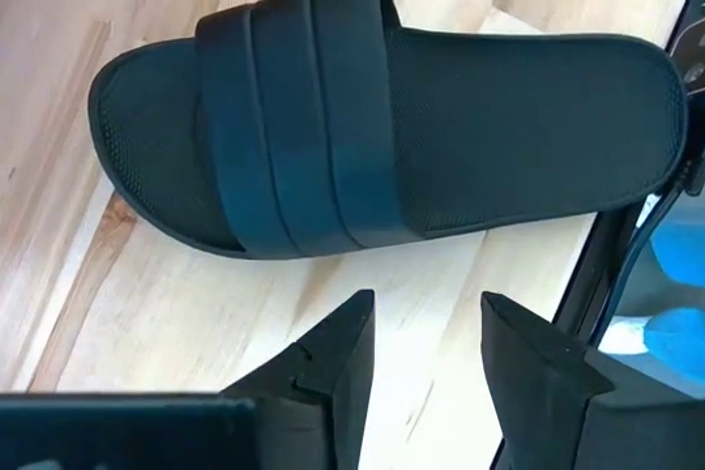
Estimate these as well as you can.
forward distance from fingertips along the approach axis to the black slide seen at (319, 131) (centimetres) ... 6
L/R of the black slide seen at (319, 131) w.r.t. gripper ... left
EE-frame vertical error the black slide seen at (319, 131) (centimetres) ... up: 4
